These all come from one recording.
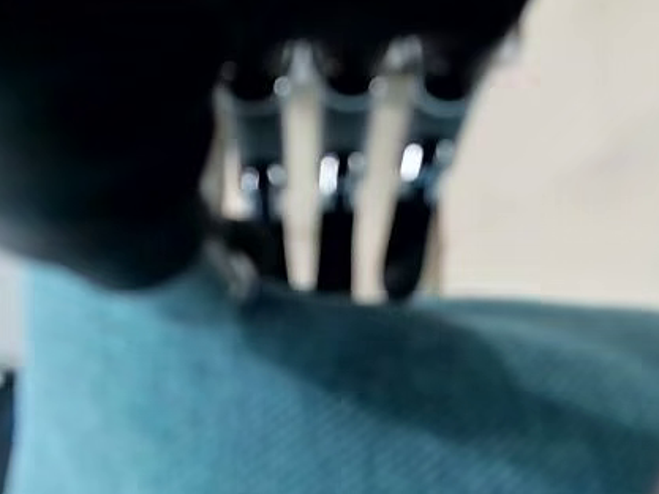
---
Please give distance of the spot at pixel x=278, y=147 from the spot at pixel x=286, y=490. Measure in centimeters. 7.4
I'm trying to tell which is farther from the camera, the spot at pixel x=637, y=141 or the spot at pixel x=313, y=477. spot at pixel x=637, y=141
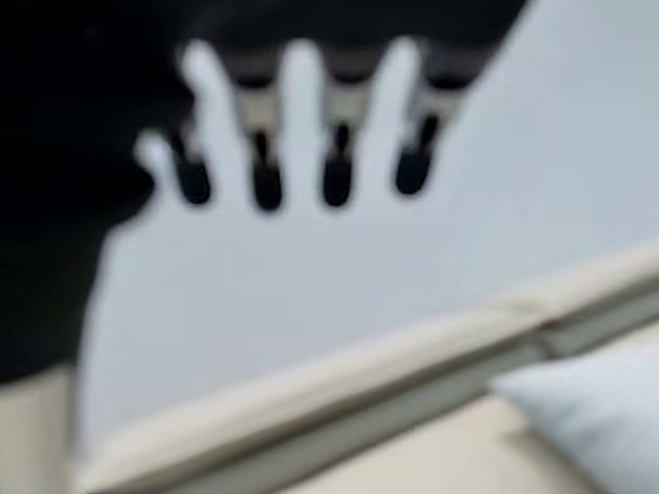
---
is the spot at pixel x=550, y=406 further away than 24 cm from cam Yep.
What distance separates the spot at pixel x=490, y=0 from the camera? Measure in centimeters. 7.9
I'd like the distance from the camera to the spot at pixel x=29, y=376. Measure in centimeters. 8.5
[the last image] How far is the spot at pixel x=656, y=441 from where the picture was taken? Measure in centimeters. 37.7
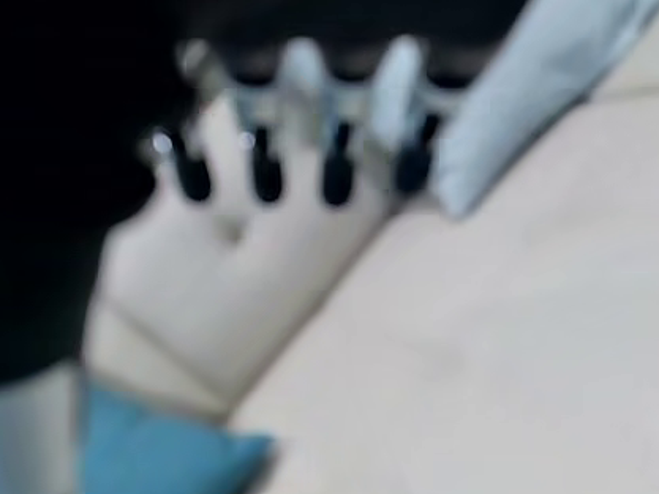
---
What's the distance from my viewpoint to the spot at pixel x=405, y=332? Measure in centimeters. 49.9
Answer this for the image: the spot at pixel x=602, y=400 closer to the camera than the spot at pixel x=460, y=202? Yep.
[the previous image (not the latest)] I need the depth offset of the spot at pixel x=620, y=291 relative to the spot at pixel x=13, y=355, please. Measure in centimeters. 61.5
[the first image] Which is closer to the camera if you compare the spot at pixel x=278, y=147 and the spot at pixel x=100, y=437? spot at pixel x=100, y=437
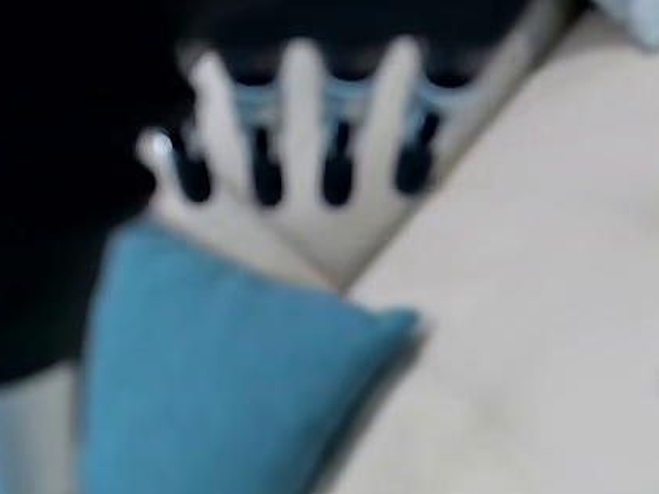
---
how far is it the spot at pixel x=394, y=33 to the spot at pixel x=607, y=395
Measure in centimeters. 29.2
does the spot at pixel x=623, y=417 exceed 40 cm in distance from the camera Nope.
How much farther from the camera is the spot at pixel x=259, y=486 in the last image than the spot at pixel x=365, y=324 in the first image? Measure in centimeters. 29.9
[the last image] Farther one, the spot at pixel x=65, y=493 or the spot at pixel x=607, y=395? spot at pixel x=607, y=395
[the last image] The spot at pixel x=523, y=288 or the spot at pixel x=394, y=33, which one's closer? spot at pixel x=394, y=33
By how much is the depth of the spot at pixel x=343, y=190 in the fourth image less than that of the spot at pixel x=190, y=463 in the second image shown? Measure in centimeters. 29.3
